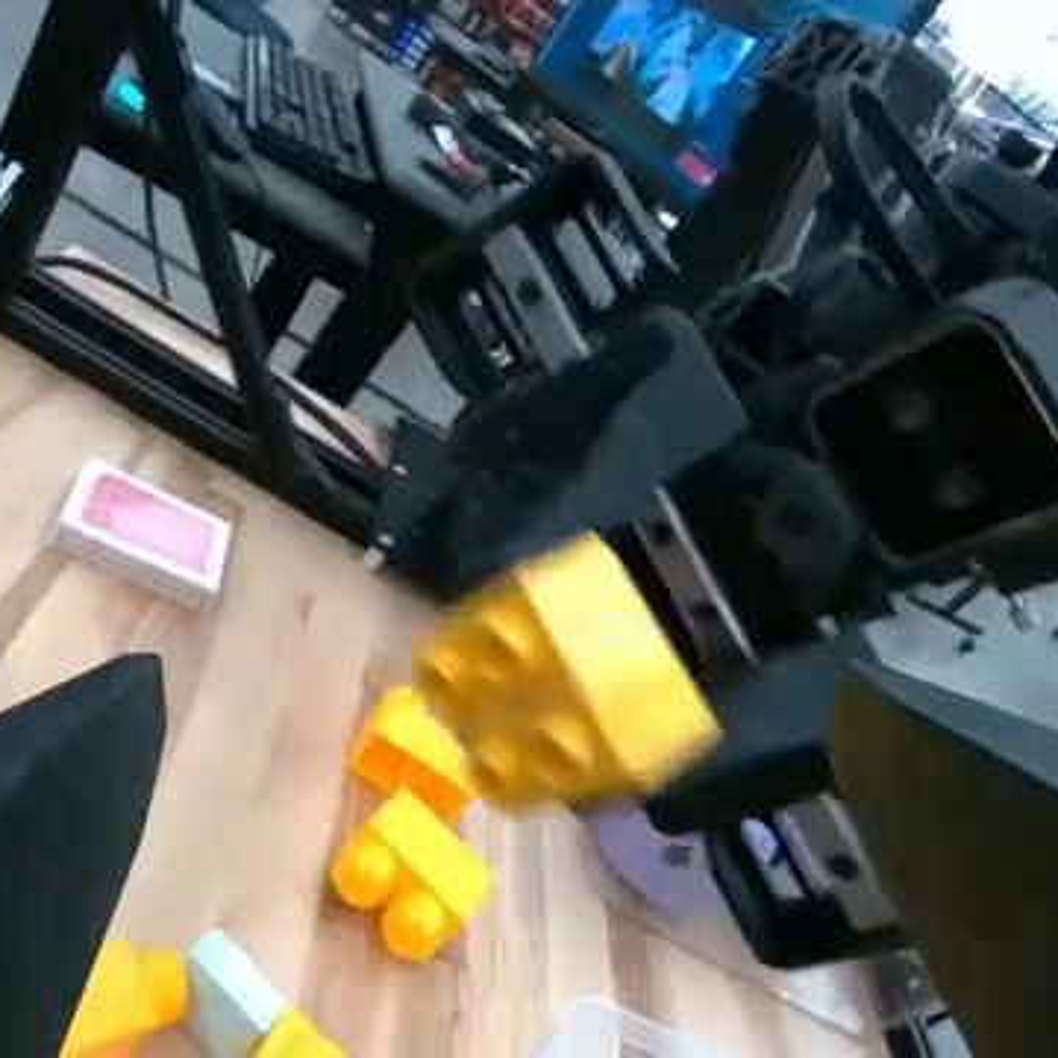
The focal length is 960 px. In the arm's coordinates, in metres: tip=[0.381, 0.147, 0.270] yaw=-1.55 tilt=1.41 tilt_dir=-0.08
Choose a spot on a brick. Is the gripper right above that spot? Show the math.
Brick: at (565, 677)
Spot straight below the gripper: below the picture
Offset right in the picture ~ 0.017 m
Offset up in the picture ~ 0.022 m
Picture right, in the arm's axes = (cos(yaw), sin(yaw)) = (cos(-1.55), sin(-1.55)) = (0.021, -1.000)
Picture up, in the arm's axes = (-sin(yaw), cos(yaw)) = (1.000, 0.021)
Move = offset right * picture right + offset up * picture up = 0.017 * (0.021, -1.000) + 0.022 * (1.000, 0.021) = (0.022, -0.017) m
Target = tip + move = (0.381, 0.147) + (0.022, -0.017) = (0.403, 0.130) m
Distance to move = sqrt(0.022**2 + (-0.017)**2) = 0.028 m
Lined up (within 0.02 m)? 0.028 >= 0.02, so no
